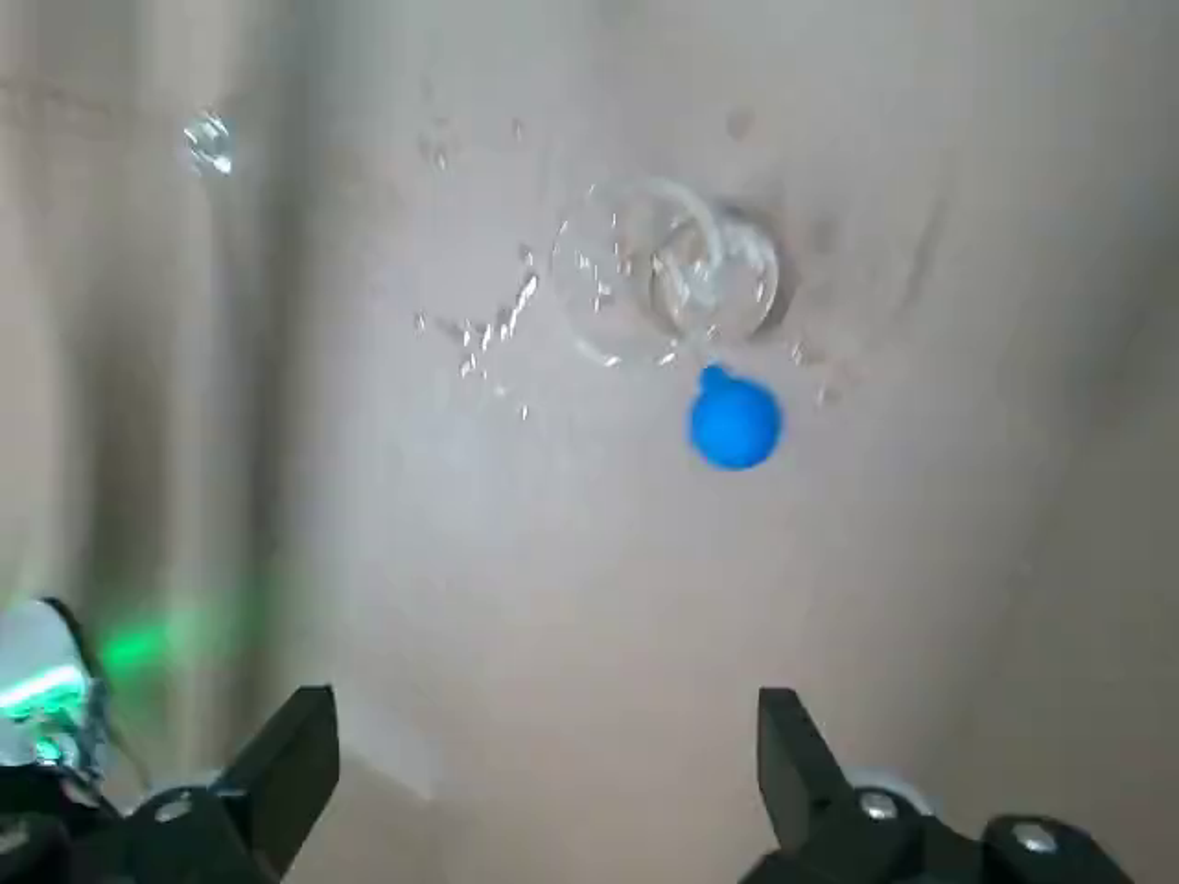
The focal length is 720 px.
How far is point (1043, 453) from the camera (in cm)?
38.3
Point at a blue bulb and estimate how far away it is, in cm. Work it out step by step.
Pixel: (735, 418)
Opposite edges: (690, 407), (780, 436)
Size in pixels = √((780 - 690)² + (436 - 407)²) = 95 px
Physical size ≈ 3.3 cm
Depth = focal length · physical size / size in pixels = 720 · 3.3 / 95 = 25.0 cm
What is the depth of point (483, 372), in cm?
54.7
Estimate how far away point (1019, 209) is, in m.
0.370
